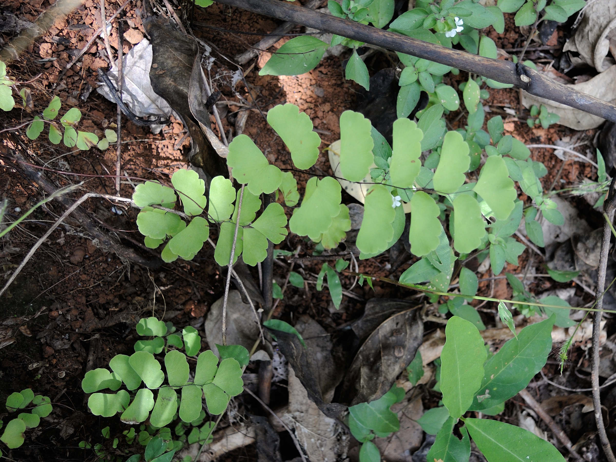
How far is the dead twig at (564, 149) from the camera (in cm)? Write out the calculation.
Edge pixels: (526, 145), (597, 166)
Physical size ≈ 6.8 cm
Size in pixels = √((597 − 526)² + (166 − 145)²) = 74 px
Focal length ≈ 500 px
Depth = focal length × physical size ÷ size in pixels = 500 × 6.8 ÷ 74 = 45.9 cm
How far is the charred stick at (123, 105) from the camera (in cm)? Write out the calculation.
Edge pixels: (97, 71), (167, 122)
Physical size ≈ 8.2 cm
Size in pixels = √((167 − 97)² + (122 − 71)²) = 87 px
Depth = focal length × physical size ÷ size in pixels = 500 × 8.2 ÷ 87 = 47.1 cm
